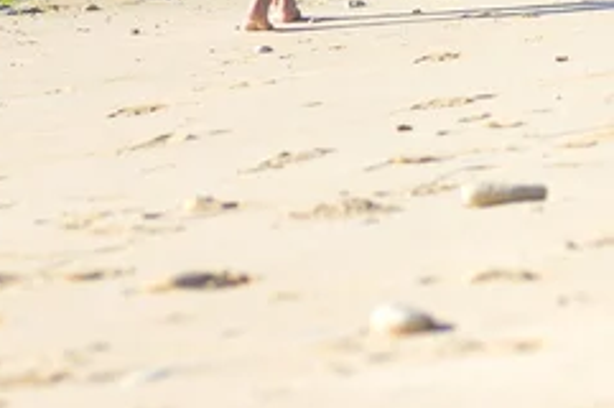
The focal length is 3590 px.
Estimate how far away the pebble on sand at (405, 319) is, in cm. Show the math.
Edge pixels: (369, 324), (450, 324)
Real size ≈ 15.9 cm
Size in pixels = 450 - 369 = 81 px
Distance from the camera = focal length · real size / size in pixels = 3590 · 15.9 / 81 = 704.7 cm
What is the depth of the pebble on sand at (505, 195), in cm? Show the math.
Edge pixels: (462, 197), (547, 190)
Real size ≈ 20.6 cm
Size in pixels = √((547 - 462)² + (197 - 190)²) = 85 px
Distance from the camera = focal length · real size / size in pixels = 3590 · 20.6 / 85 = 870.0 cm
